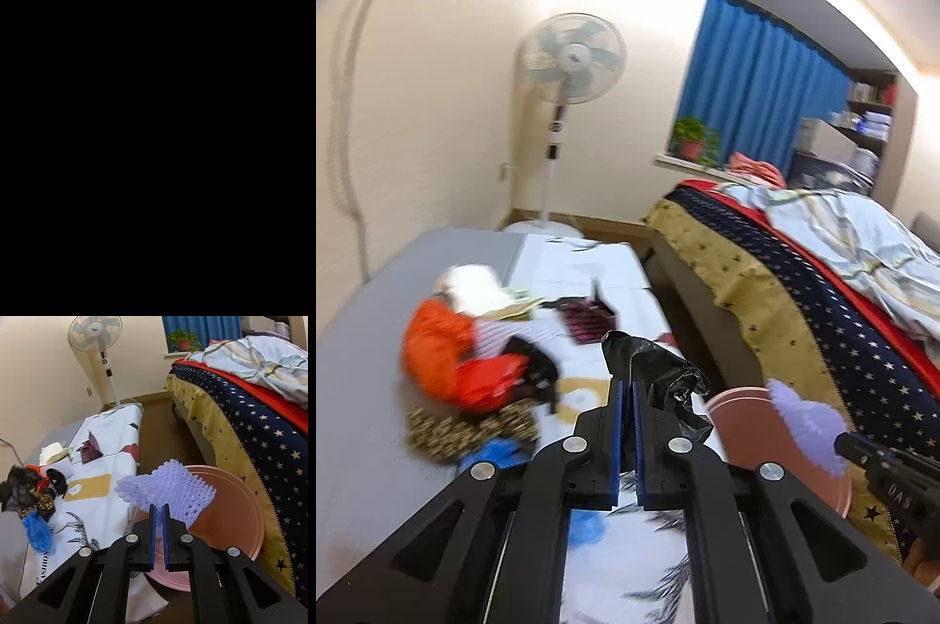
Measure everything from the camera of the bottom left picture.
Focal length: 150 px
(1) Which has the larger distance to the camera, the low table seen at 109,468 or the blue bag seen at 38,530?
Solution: low table
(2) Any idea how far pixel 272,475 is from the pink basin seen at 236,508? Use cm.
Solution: 13.5
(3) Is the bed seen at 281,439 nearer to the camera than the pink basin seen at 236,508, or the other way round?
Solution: bed
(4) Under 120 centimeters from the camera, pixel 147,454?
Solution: yes
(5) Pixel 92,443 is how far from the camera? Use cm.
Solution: 34.9
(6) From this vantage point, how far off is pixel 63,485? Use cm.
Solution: 29.0
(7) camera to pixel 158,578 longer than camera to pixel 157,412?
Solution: no
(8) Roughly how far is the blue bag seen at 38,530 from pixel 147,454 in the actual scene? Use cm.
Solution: 75.9
